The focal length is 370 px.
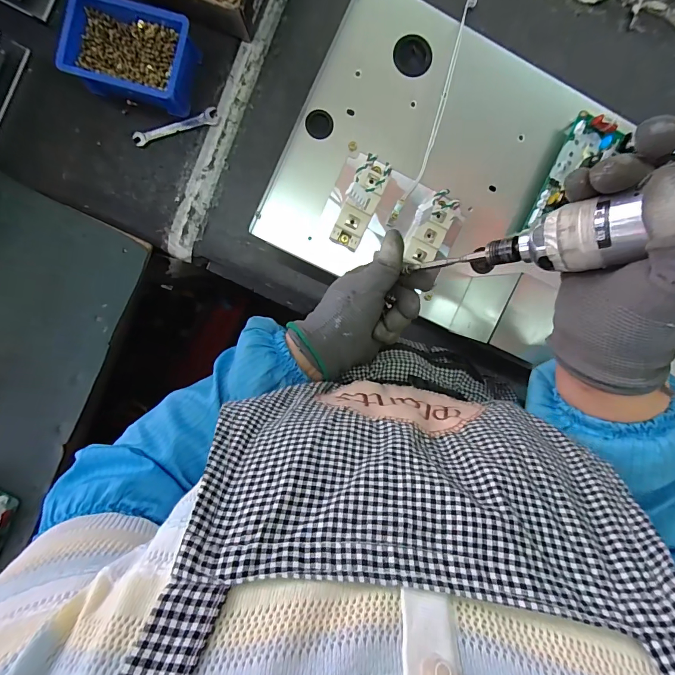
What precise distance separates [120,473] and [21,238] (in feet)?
1.50

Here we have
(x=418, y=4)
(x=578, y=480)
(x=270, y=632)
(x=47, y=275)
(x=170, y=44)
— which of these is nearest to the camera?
(x=270, y=632)

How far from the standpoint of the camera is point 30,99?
53.6cm

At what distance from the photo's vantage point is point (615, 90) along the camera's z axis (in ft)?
1.55

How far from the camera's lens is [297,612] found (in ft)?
0.48

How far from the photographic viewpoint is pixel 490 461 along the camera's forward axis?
200mm

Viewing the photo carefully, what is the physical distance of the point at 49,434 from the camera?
0.56m

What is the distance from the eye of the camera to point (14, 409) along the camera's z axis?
0.56 metres

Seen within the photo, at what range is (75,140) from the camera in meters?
0.53

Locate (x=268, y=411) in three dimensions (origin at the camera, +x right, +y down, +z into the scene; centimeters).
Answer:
(-4.3, 4.7, 24.1)

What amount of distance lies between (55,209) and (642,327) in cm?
67.2

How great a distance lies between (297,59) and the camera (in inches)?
19.77

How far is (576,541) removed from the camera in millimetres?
175

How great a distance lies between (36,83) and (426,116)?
547mm

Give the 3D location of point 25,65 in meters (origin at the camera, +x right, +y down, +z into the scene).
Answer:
(-0.427, -0.374, 0.521)

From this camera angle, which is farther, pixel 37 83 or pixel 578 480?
pixel 37 83

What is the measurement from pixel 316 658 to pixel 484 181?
0.45 metres

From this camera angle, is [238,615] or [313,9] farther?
[313,9]

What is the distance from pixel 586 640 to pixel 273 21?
672mm

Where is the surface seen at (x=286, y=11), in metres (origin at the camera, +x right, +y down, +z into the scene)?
(-0.067, -0.439, 0.498)

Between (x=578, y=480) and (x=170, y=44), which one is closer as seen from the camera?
(x=578, y=480)

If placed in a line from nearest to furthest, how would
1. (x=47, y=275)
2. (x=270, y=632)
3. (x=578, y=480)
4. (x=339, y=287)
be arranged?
(x=270, y=632), (x=578, y=480), (x=339, y=287), (x=47, y=275)

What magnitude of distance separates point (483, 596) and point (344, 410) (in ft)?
0.39
